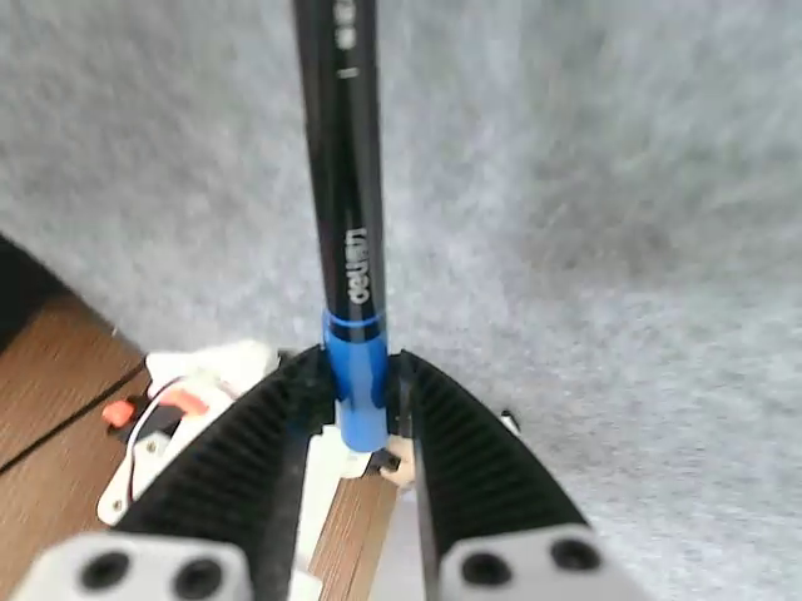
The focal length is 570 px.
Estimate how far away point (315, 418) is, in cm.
11.6
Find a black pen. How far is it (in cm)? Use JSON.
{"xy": [340, 188], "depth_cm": 9.5}
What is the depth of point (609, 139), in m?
0.111
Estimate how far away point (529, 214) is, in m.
0.131
